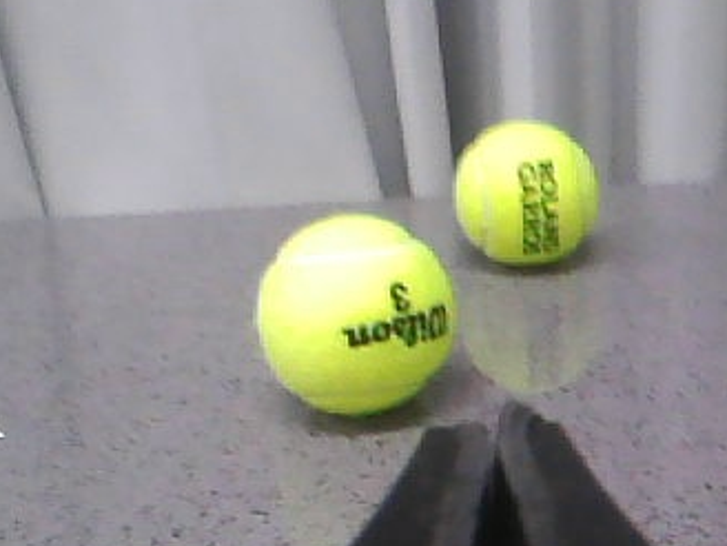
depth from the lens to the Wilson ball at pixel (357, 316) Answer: 357mm
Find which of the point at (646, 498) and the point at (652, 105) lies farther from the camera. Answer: The point at (652, 105)
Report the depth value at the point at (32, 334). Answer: 501mm
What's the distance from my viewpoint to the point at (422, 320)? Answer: 365mm
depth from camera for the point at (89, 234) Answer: 647mm
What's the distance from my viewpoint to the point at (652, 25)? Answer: 626mm
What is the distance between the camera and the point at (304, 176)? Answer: 665mm
